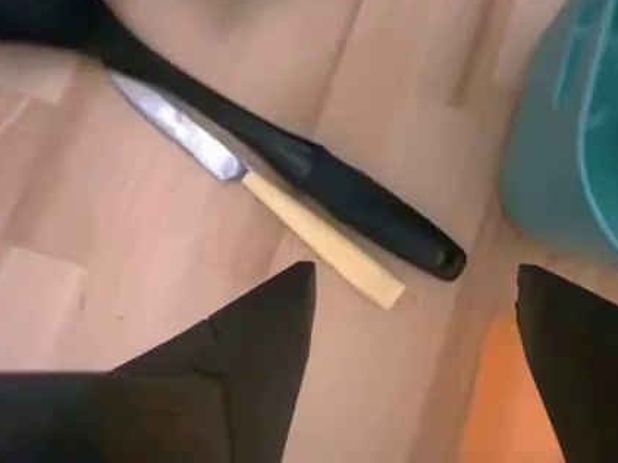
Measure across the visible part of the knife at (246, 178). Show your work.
Actual size ≈ 20.3 cm
Opposite edges: (120, 74), (394, 300)
Size in the image = √((394 - 120)² + (300 - 74)²) = 355 px
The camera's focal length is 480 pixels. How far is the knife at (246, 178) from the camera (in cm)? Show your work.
Distance = focal length · actual size / size in the image = 480 · 20.3 / 355 = 27.4 cm
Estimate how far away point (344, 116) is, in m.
0.287
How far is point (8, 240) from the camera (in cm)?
25.4
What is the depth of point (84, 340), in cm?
25.5
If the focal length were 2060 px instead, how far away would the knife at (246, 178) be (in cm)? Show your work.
Distance = focal length · actual size / size in the image = 2060 · 20.3 / 355 = 117.8 cm
